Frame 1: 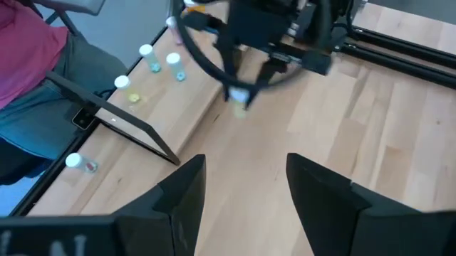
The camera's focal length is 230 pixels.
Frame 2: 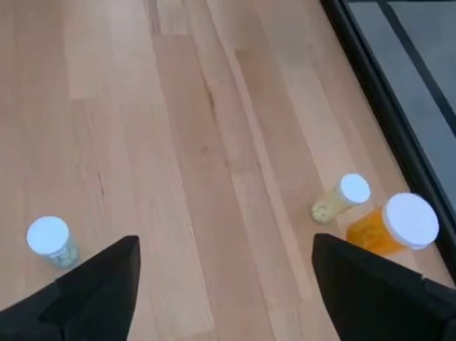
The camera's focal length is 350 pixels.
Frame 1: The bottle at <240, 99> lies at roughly 30.2 centimetres from the camera.
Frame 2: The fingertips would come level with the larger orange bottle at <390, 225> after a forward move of 15.6 centimetres.
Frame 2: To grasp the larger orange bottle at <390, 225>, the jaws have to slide right.
